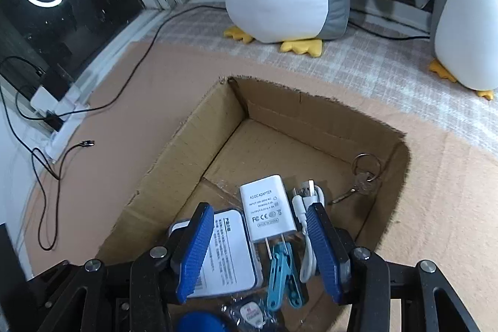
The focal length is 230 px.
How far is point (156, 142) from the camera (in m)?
0.272
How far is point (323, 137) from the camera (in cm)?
19.6
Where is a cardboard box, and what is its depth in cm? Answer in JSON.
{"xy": [198, 128], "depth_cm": 20.2}
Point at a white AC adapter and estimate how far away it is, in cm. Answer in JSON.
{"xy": [268, 208], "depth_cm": 17.2}
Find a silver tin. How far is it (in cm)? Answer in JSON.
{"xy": [227, 259], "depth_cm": 16.0}
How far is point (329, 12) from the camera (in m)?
0.240
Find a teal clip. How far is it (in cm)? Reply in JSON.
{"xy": [281, 278], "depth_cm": 14.9}
